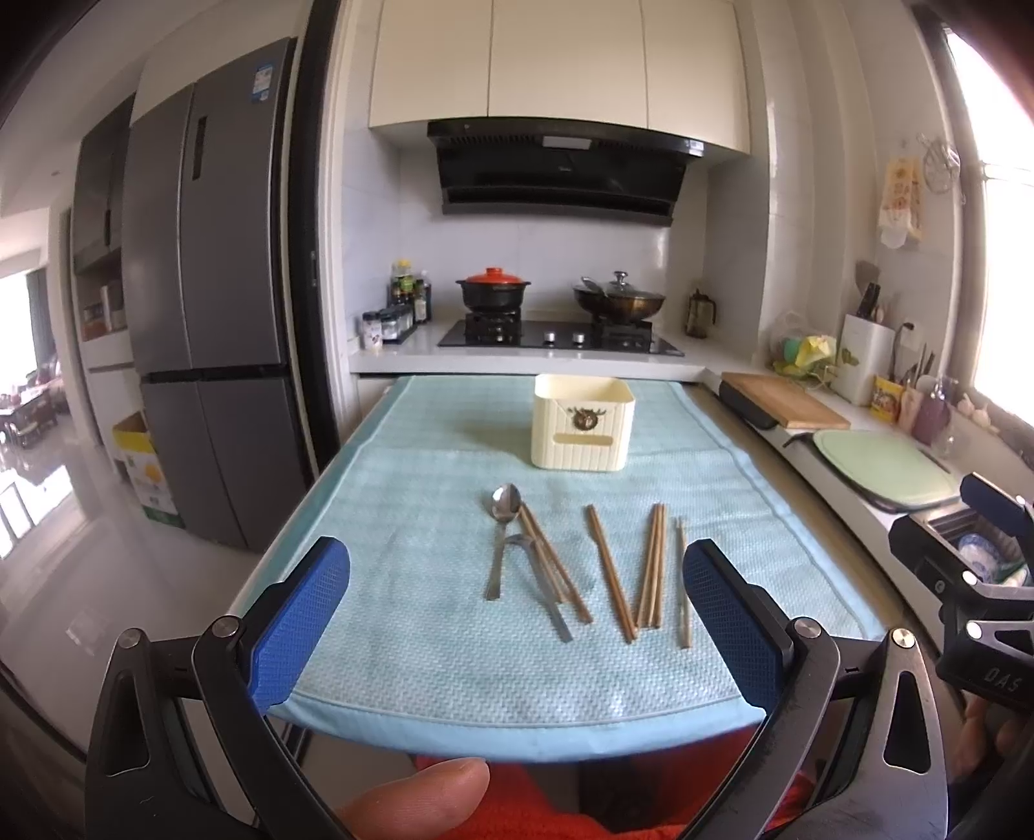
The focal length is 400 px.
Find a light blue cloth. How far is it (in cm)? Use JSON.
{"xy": [418, 663], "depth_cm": 32.3}
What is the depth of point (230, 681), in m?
0.048
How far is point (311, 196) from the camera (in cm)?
80.2
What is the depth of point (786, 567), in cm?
42.1
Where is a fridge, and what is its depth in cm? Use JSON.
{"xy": [202, 281], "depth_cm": 89.4}
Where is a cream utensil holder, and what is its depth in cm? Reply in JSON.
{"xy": [583, 415], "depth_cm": 60.8}
